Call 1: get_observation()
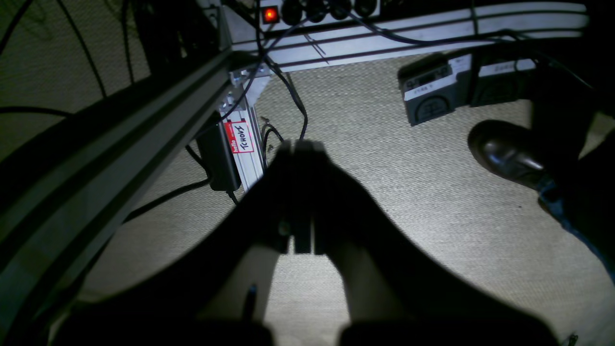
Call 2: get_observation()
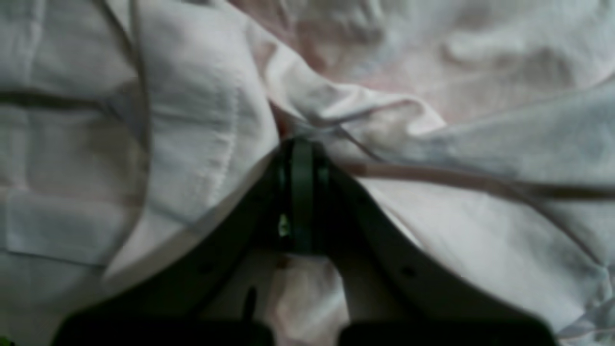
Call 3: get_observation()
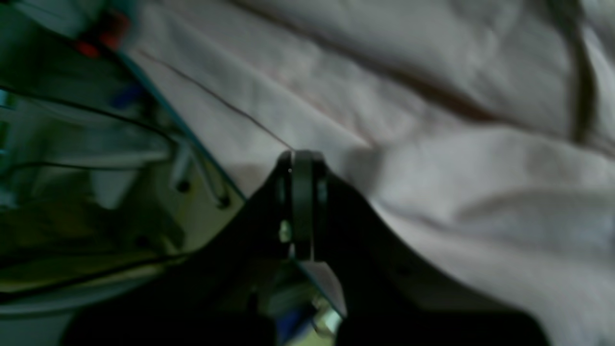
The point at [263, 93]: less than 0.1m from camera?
No.
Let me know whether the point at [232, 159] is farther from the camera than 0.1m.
Yes.
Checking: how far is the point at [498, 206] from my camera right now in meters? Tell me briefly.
Depth: 0.115m.
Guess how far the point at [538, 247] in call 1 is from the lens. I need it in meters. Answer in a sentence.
Its depth is about 0.883m.
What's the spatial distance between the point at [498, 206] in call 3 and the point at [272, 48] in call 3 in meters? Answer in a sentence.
They're about 0.170m apart.
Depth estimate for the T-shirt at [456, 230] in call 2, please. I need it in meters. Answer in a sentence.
Its depth is about 0.126m.
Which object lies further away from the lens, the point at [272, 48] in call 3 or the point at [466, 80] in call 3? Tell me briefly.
The point at [272, 48] in call 3, I'd say.
